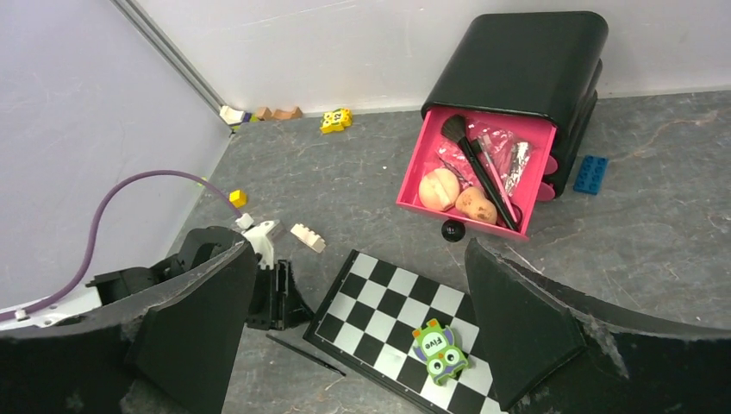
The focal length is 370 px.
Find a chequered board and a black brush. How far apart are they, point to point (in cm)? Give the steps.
Chequered board: pixel (382, 302), depth ≈ 54.1 cm
Black brush: pixel (455, 124), depth ≈ 52.2 cm
Gap in the image plane ≈ 27.3 cm
Depth gap = 54.1 - 52.2 = 1.9 cm
Straight-line distance = √(gap in the image plane² + depth gap²) = √(27.3² + 1.9²) = 27.4 cm
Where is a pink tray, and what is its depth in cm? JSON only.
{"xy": [531, 128], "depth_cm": 47.0}
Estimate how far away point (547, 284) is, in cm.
9.9
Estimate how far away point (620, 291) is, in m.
0.469
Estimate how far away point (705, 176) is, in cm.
50.5
